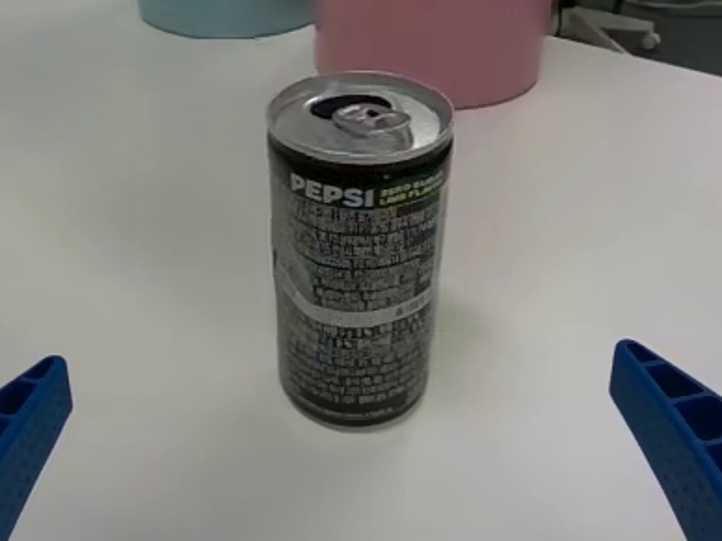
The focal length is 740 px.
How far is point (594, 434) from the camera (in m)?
0.23
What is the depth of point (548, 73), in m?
0.48
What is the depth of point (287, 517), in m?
0.21
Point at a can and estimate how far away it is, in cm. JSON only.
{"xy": [358, 188], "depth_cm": 18.5}
